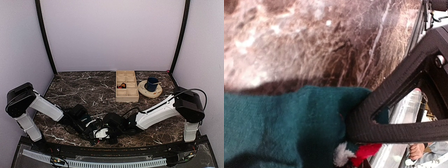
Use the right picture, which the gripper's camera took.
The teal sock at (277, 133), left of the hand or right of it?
I'd say left.

